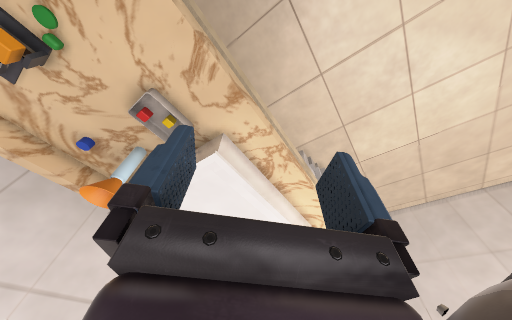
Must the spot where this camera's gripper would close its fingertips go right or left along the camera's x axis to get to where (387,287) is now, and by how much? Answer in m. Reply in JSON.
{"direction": "right", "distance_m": 0.037}

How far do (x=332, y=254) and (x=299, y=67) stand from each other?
138.9cm

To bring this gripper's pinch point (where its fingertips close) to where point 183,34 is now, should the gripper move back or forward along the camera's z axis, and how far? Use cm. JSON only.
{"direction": "forward", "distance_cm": 25.8}

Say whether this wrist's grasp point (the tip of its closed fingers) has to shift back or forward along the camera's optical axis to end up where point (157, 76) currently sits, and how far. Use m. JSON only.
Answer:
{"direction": "forward", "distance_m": 0.320}

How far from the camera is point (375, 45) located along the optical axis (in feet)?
3.757

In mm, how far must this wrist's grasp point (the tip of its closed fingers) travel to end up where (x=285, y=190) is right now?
622

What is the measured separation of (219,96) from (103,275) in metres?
1.215

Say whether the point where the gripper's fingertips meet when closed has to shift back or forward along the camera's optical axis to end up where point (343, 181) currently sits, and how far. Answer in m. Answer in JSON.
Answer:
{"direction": "back", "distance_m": 0.023}

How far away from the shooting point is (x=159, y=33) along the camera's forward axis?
1.280 feet

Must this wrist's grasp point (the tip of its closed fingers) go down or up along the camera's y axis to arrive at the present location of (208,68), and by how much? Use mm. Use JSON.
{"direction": "up", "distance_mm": 218}

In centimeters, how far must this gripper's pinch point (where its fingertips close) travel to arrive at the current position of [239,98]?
38.8

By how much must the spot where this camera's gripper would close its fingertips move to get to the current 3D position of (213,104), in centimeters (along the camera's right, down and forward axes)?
(-12.0, -15.1, 36.3)

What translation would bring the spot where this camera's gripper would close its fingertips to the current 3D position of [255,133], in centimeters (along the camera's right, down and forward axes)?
(-0.6, -8.0, 42.1)

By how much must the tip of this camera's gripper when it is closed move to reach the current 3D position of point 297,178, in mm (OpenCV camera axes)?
(151, 69, 549)

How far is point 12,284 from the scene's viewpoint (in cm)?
76.0

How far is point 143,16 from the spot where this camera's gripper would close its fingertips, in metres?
0.446

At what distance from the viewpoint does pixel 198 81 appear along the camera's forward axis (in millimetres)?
455

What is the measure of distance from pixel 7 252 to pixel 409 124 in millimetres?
2546

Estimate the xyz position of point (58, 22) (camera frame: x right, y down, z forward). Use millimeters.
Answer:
(-418, -291, 384)

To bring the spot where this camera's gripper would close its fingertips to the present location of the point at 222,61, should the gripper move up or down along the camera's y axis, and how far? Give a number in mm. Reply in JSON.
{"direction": "up", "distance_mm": 244}
